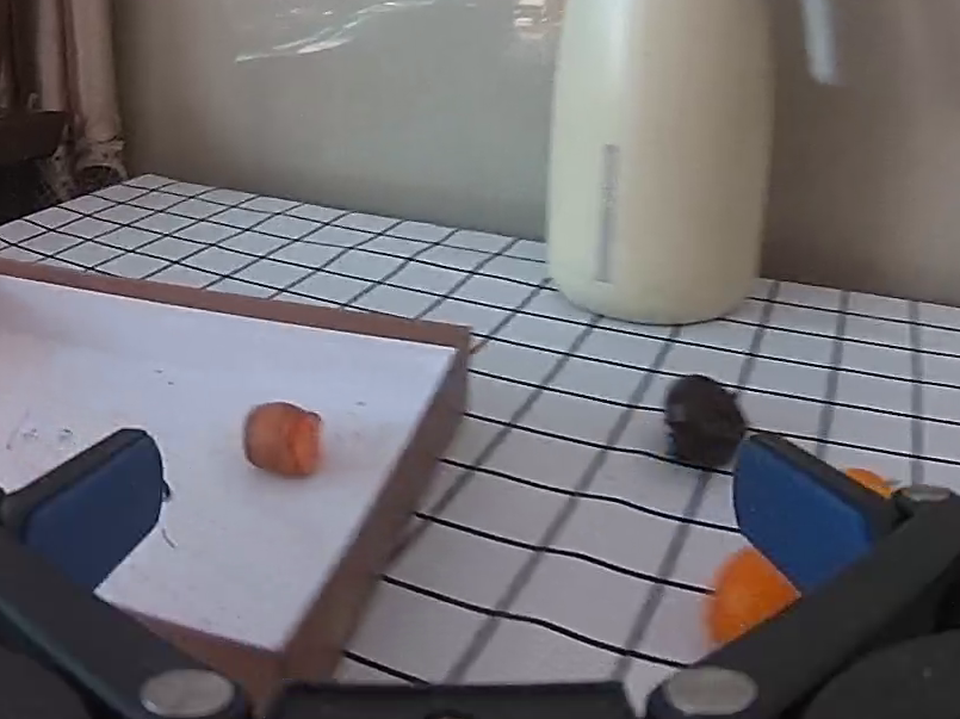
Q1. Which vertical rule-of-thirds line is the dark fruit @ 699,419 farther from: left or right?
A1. left

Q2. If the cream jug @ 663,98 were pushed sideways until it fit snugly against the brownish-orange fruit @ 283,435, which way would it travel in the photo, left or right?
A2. left

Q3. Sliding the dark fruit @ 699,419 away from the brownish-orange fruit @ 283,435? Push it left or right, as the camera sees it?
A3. right

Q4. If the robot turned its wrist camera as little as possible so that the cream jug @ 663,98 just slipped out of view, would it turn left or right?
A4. left

